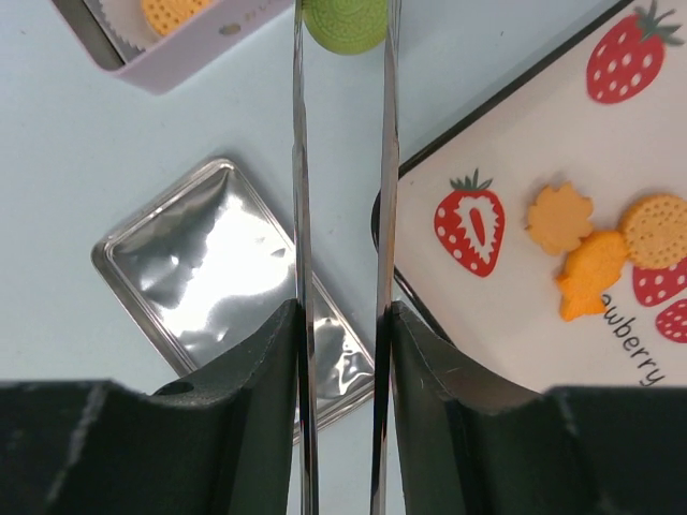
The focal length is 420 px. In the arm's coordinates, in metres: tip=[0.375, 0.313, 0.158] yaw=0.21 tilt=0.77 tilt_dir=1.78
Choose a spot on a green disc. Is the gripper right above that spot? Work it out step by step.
Green disc: pixel (349, 27)
Where the gripper would land: (348, 261)
Gap right in the image: about 0.001 m
Gap up in the image: about 0.112 m
Image right, in the arm's axes = (cos(yaw), sin(yaw)) = (cos(0.21), sin(0.21)) = (0.978, 0.208)
Image up, in the arm's axes = (-sin(yaw), cos(yaw)) = (-0.208, 0.978)
Move = gap right * image right + gap up * image up = 0.001 * (0.978, 0.208) + 0.112 * (-0.208, 0.978) = (-0.022, 0.110) m
Target = tip + move = (0.375, 0.313) + (-0.022, 0.110) = (0.353, 0.423) m
Distance to move = sqrt((-0.022)^2 + 0.110^2) = 0.112 m
Lined up (within 0.02 m)? 0.112 >= 0.02, so no
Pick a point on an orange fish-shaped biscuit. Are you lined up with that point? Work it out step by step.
Orange fish-shaped biscuit: pixel (593, 268)
Where the gripper would land: (348, 261)
Gap right in the image: about 0.153 m
Gap up in the image: about -0.003 m
Image right, in the arm's axes = (cos(yaw), sin(yaw)) = (cos(0.21), sin(0.21)) = (0.978, 0.208)
Image up, in the arm's axes = (-sin(yaw), cos(yaw)) = (-0.208, 0.978)
Move = gap right * image right + gap up * image up = 0.153 * (0.978, 0.208) + (-0.003) * (-0.208, 0.978) = (0.150, 0.029) m
Target = tip + move = (0.375, 0.313) + (0.150, 0.029) = (0.525, 0.342) m
Distance to move = sqrt(0.150^2 + 0.029^2) = 0.153 m
Lined up (within 0.02 m)? 0.153 >= 0.02, so no
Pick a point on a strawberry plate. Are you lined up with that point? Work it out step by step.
Strawberry plate: pixel (595, 118)
Where the gripper would land: (348, 261)
Gap right in the image: about 0.155 m
Gap up in the image: about 0.091 m
Image right, in the arm's axes = (cos(yaw), sin(yaw)) = (cos(0.21), sin(0.21)) = (0.978, 0.208)
Image up, in the arm's axes = (-sin(yaw), cos(yaw)) = (-0.208, 0.978)
Move = gap right * image right + gap up * image up = 0.155 * (0.978, 0.208) + 0.091 * (-0.208, 0.978) = (0.133, 0.121) m
Target = tip + move = (0.375, 0.313) + (0.133, 0.121) = (0.508, 0.434) m
Distance to move = sqrt(0.133^2 + 0.121^2) = 0.180 m
Lined up (within 0.02 m)? 0.180 >= 0.02, so no
